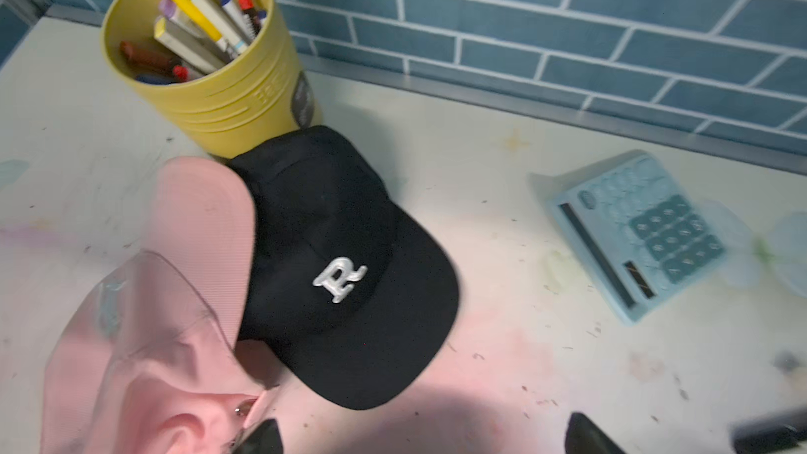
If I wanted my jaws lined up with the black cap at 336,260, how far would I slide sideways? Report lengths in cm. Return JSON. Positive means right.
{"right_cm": -6.0}

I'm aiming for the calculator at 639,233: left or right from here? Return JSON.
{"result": "right"}

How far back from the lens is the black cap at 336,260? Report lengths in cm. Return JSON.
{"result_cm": 25.1}

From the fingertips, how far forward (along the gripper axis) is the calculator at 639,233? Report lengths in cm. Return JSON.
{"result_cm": 22.0}

